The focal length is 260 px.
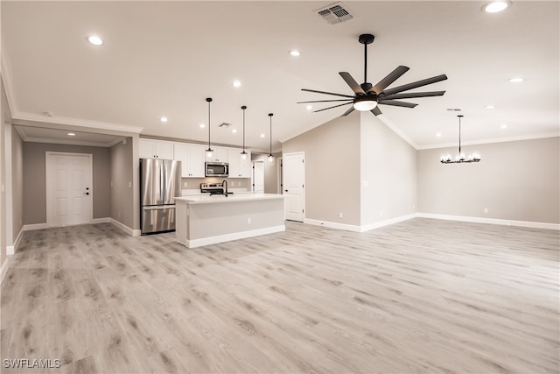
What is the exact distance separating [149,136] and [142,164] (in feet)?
3.18

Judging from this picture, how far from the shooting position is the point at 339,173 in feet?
22.0

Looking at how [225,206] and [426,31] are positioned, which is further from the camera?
[225,206]

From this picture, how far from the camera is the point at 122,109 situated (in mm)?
5102

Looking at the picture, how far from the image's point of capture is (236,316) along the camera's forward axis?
2.45 metres

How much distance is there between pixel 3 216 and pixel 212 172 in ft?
15.2

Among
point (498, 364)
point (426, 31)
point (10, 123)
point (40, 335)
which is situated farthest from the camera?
point (10, 123)

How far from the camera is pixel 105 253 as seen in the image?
4617 millimetres

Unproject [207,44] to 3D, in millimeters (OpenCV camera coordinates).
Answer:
(-952, -1880, 3393)

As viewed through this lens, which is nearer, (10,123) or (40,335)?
(40,335)

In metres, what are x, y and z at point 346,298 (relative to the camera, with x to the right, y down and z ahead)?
(0.73, 1.22, 2.83)

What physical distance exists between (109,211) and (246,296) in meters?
7.33

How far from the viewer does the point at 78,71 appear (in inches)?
146

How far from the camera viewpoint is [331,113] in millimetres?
6621

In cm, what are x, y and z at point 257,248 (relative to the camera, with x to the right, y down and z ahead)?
(-42, 116, 489)

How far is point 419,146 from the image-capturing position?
902 centimetres

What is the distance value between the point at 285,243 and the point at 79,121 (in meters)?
4.93

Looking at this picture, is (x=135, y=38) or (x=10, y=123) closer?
(x=135, y=38)

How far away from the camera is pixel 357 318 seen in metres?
2.41

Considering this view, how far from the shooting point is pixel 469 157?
272 inches

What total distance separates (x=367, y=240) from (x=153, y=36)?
511 centimetres

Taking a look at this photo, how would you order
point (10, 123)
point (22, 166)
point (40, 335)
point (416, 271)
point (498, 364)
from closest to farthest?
point (498, 364) < point (40, 335) < point (416, 271) < point (10, 123) < point (22, 166)

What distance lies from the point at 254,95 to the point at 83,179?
6260 mm
